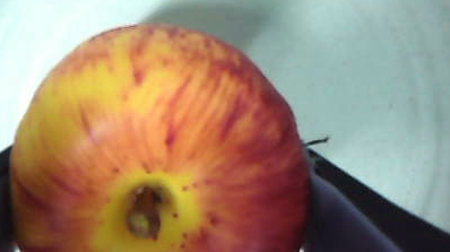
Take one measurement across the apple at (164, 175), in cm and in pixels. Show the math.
True size ≈ 6.2 cm
Edges: (10, 177), (308, 175)
Size in pixels = √((308 - 10)² + (177 - 175)²) = 298 px
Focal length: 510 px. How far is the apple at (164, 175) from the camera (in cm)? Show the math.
Depth = focal length × true size / size in pixels = 510 × 6.2 / 298 = 10.6 cm
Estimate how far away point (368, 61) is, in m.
0.163
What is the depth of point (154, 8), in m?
0.164
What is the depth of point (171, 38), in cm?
10.7
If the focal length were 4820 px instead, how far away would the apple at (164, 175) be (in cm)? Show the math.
Depth = focal length × true size / size in pixels = 4820 × 6.2 / 298 = 100.3 cm
